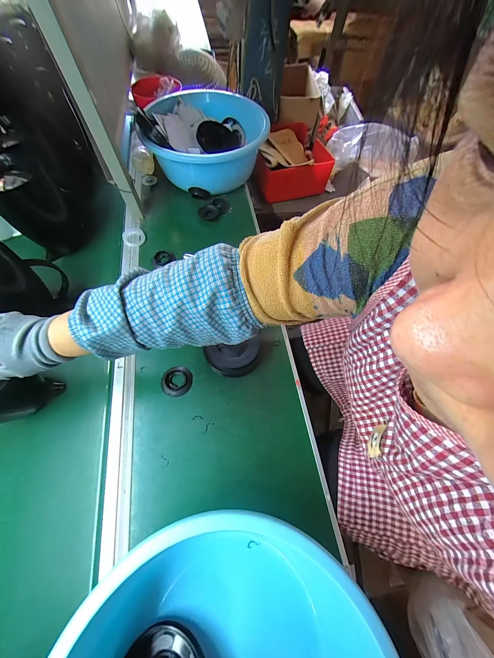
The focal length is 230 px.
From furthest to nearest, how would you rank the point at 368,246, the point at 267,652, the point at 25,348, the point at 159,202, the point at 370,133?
the point at 370,133 → the point at 159,202 → the point at 267,652 → the point at 25,348 → the point at 368,246

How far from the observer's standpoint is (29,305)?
44.5cm

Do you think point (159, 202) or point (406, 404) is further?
point (159, 202)

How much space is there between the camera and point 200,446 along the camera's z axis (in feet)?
1.38

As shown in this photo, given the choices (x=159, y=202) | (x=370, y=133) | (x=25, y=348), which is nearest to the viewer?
(x=25, y=348)

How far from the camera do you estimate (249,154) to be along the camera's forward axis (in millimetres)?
619

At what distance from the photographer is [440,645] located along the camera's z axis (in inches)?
12.41

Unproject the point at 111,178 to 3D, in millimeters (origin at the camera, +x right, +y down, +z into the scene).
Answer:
(-327, -364, 547)

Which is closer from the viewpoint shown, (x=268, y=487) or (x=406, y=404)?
(x=406, y=404)

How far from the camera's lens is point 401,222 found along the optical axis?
163 mm

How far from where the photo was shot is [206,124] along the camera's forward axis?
2.336ft

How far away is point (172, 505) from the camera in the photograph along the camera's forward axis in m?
0.37

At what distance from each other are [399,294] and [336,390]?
0.38 metres

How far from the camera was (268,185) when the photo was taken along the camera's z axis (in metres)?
0.80

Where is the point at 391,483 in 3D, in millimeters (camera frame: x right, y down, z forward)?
(168, 181, 264)

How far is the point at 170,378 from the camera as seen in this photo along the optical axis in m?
0.47

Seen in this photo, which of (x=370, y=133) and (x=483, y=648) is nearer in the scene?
(x=483, y=648)

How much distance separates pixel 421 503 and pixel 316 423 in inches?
33.69

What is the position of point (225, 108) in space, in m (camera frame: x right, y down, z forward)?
(-0.071, -0.711, 0.730)

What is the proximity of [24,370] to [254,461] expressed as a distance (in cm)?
37.7

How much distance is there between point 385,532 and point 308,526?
0.13m

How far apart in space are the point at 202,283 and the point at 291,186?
0.78m

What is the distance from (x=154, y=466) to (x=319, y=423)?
81.4 cm
